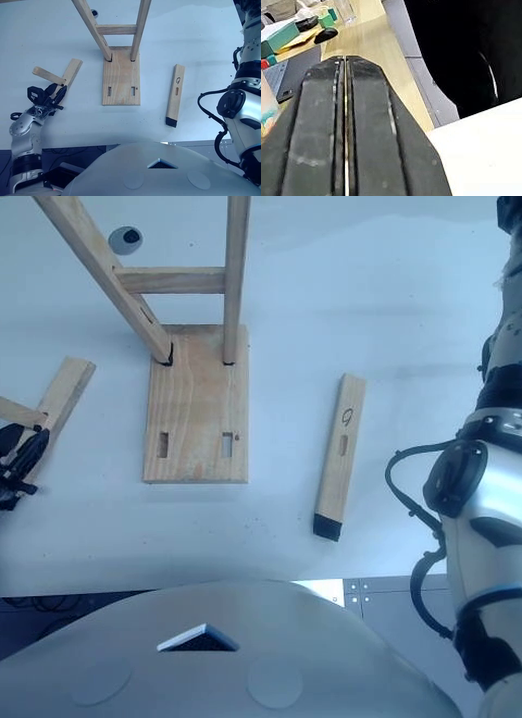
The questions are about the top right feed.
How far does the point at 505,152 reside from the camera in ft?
1.177

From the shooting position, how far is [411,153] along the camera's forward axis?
0.065 meters

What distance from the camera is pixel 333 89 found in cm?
7.3

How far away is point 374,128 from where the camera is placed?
6.7cm

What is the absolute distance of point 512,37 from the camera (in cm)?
71.6

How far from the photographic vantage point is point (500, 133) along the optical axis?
1.257ft

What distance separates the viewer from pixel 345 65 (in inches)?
3.27

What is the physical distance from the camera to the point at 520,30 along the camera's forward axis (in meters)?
0.709
